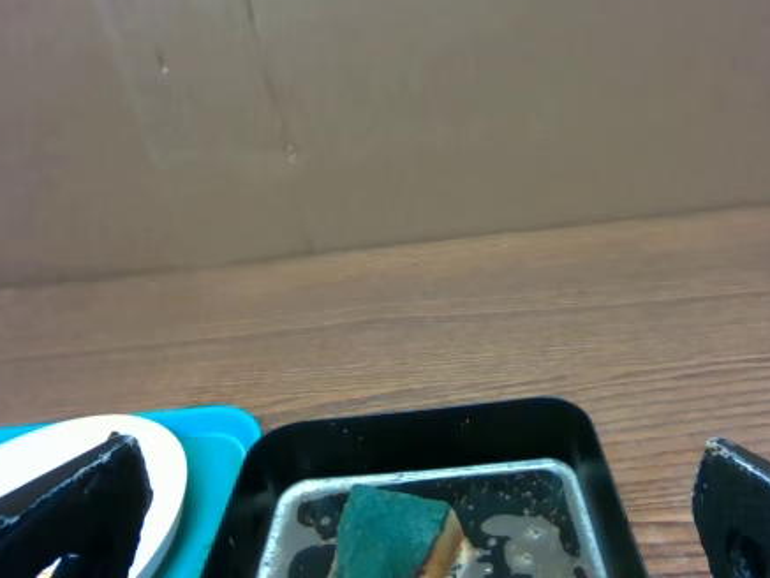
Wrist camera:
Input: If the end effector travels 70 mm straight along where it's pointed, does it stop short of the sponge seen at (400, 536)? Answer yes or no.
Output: Yes
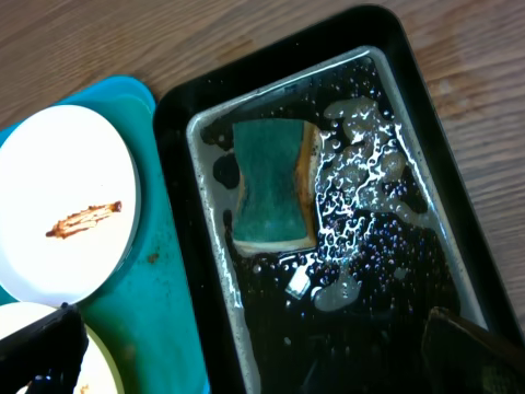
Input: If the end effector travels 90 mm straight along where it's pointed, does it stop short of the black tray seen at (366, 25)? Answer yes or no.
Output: Yes
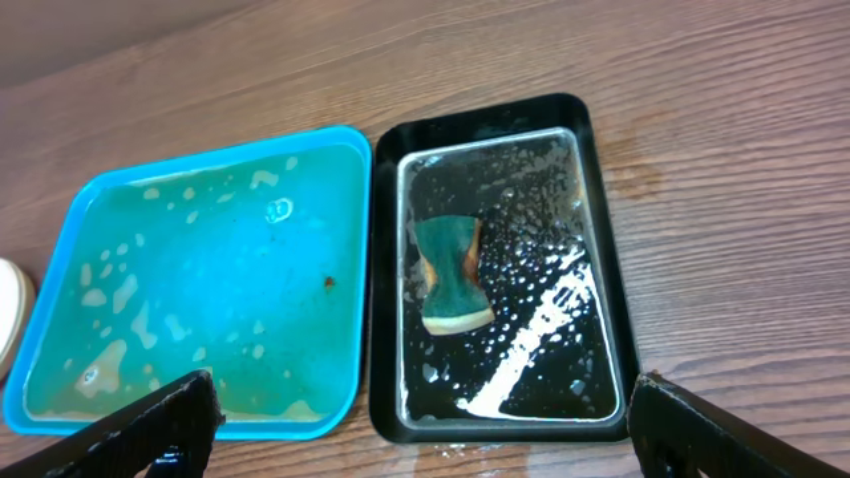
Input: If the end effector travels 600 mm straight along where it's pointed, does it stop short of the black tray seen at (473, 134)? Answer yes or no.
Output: No
